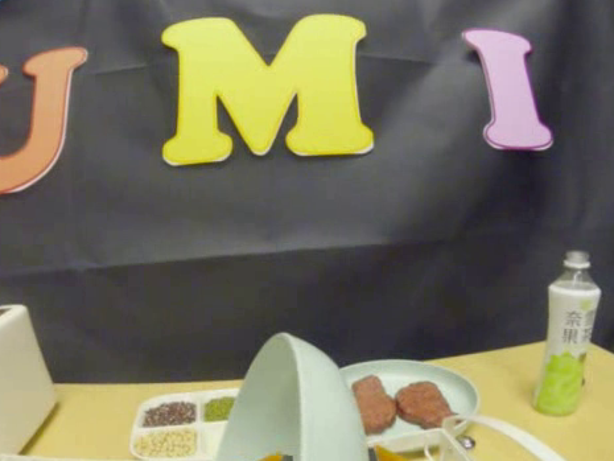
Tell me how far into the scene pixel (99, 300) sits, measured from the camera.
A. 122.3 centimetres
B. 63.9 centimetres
B
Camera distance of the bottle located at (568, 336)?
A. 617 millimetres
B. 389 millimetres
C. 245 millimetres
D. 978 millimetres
B
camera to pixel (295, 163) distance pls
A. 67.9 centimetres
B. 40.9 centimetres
A
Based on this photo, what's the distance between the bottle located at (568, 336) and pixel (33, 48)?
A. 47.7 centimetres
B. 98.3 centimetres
B
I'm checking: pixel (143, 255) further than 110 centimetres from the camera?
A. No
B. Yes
A
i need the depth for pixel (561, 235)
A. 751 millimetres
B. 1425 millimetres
A
